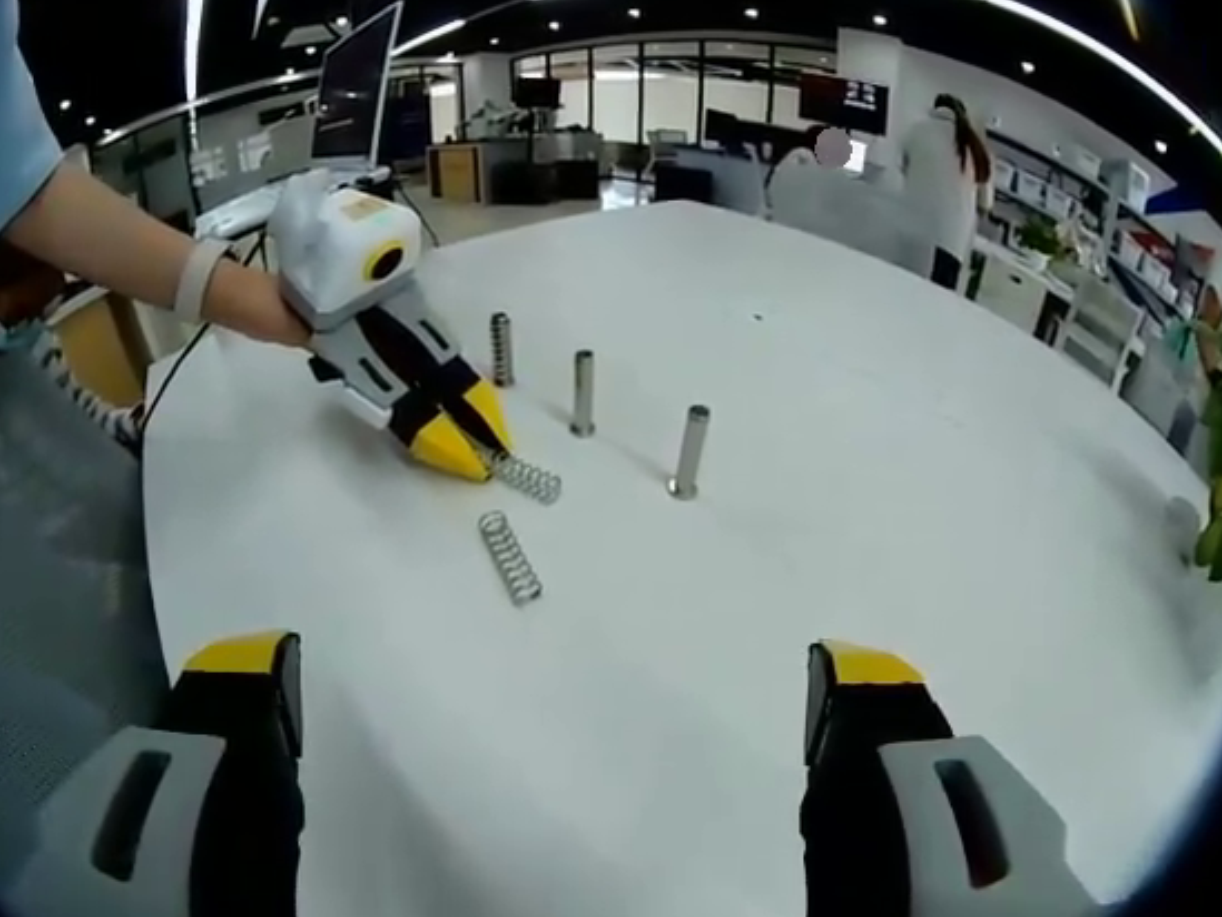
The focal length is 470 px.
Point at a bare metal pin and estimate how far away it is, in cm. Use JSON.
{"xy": [686, 477], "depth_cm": 25.8}
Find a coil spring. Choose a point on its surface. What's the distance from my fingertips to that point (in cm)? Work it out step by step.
Where the fingertips would meet: at (558, 657), depth ≈ 12.5 cm
Coil spring: at (517, 475), depth ≈ 28.0 cm
Ahead = object depth - fingertip depth = 28.0 - 12.5 = 15.5 cm
Right of the fingertips ≈ -2.0 cm
Down from the fingertips ≈ -4.2 cm
Total distance = √(ahead² + right² + down²) = √(15.5² + (-2.0)² + (-4.2)²) = 16.2 cm
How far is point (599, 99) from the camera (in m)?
4.74
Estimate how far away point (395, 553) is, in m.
0.24
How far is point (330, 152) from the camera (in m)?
0.59
